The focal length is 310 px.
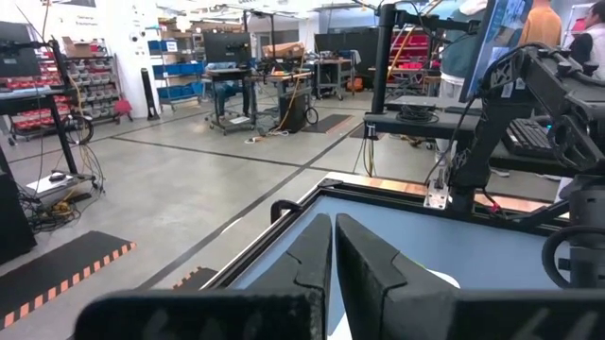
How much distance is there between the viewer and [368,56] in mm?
7088

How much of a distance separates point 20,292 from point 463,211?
8.426 feet

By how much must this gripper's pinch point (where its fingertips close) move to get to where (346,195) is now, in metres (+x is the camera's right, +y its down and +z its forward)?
(0.107, 0.046, 0.769)

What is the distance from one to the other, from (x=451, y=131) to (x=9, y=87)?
3.714 metres

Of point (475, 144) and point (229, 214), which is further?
point (229, 214)

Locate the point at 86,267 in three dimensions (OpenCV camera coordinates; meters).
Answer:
(-1.539, 0.665, 2.129)

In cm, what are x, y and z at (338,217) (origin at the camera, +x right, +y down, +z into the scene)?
(1.1, 1.5, 10.2)

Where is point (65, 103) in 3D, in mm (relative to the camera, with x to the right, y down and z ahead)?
(-2578, -751, 3257)

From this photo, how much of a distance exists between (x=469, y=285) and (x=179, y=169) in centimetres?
396.5

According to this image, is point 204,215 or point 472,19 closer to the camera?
point 472,19

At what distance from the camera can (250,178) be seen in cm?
362.7

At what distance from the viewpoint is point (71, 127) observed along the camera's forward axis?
342.5 cm

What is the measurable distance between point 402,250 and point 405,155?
3.699 meters

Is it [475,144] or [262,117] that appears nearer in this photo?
[475,144]

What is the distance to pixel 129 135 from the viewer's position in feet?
18.625

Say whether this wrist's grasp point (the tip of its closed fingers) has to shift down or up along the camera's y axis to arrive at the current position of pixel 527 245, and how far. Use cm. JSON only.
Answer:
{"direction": "down", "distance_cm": 13.4}

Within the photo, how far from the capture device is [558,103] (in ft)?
1.087

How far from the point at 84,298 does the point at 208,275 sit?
0.734 meters

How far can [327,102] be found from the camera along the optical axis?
25.535 feet

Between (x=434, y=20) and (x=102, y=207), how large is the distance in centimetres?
325.8

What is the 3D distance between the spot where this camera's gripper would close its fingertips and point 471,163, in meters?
0.653

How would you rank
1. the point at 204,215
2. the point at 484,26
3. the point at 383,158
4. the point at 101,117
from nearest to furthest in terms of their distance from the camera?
the point at 484,26, the point at 204,215, the point at 383,158, the point at 101,117

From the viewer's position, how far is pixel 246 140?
517.0 centimetres

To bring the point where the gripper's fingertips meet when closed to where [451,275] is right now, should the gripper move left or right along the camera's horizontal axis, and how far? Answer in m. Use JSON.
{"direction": "right", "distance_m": 0.263}

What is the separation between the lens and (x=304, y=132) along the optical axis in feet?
18.130

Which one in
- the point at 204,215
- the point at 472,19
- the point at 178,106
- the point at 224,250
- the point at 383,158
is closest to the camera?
the point at 472,19

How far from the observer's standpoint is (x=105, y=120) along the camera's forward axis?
6601 mm
